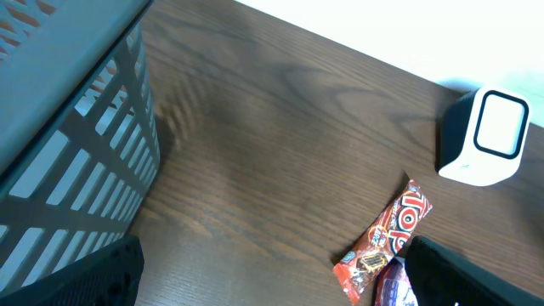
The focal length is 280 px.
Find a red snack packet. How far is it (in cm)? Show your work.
Location: (386, 236)
Edge pixels: (343, 288), (420, 192)
Span in the image = √((420 − 343)² + (288 − 192)²) = 123 px
Physical span ≈ 16.1 cm
Depth = focal length × physical span ÷ span in the image = 280 × 16.1 ÷ 123 = 36.7 cm
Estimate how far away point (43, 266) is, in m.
0.136
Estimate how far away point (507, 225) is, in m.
0.410
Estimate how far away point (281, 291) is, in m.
0.319
